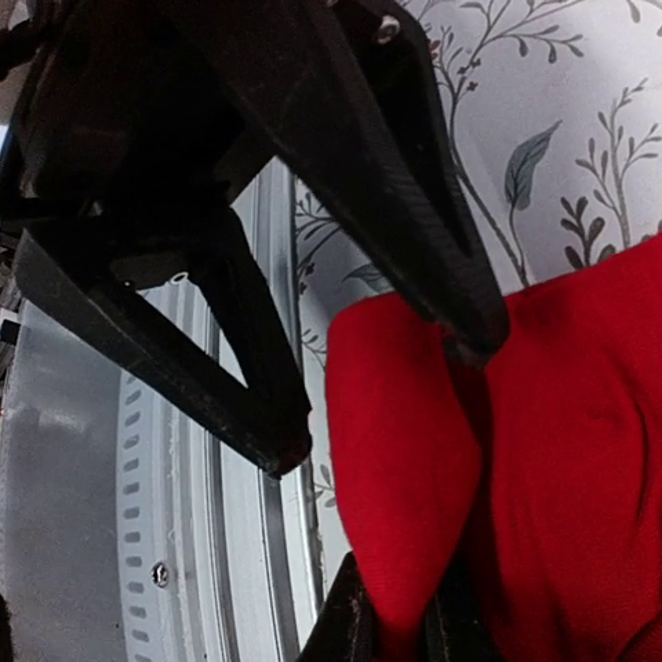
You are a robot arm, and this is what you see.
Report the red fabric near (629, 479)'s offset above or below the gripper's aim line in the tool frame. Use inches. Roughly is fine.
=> up: 1
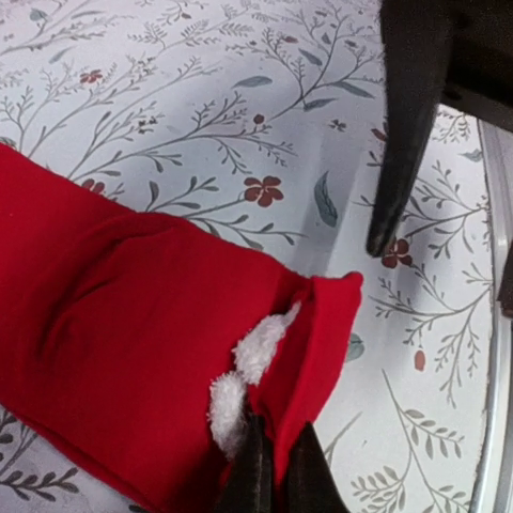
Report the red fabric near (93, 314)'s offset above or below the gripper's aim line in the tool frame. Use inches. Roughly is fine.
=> up: 1
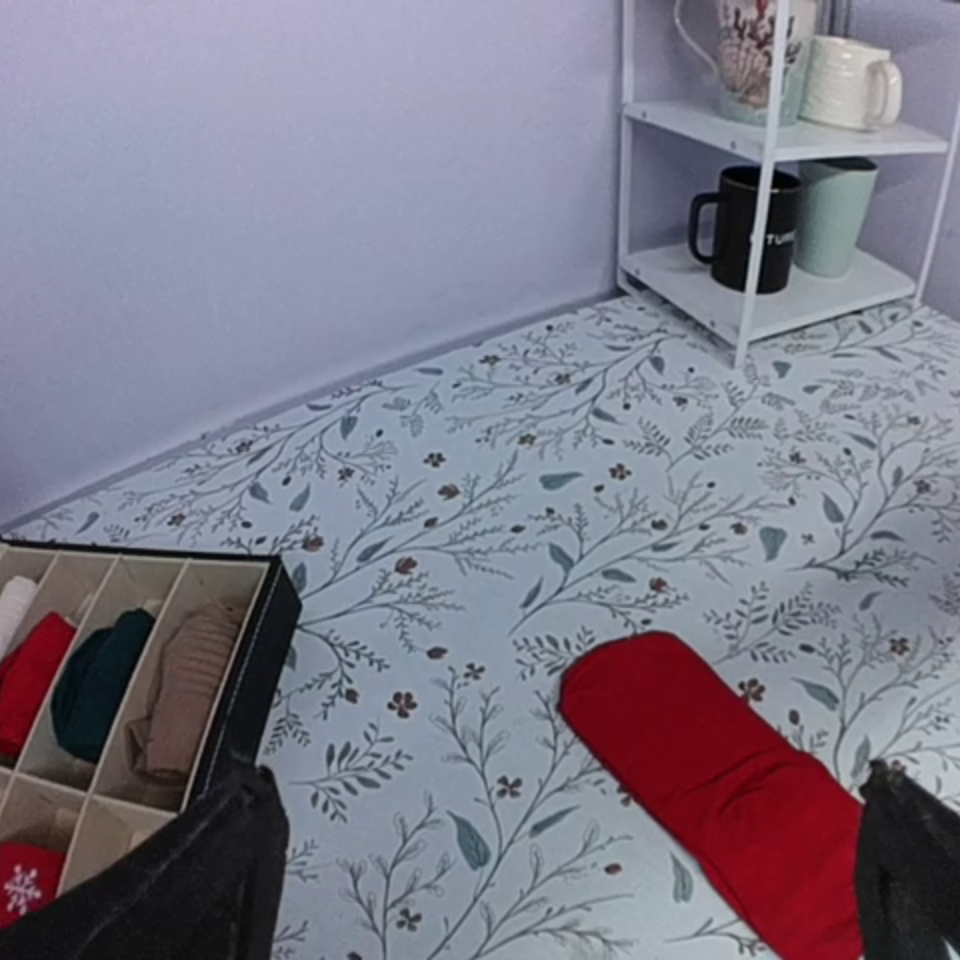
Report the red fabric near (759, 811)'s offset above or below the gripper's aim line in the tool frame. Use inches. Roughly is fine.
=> down: 8
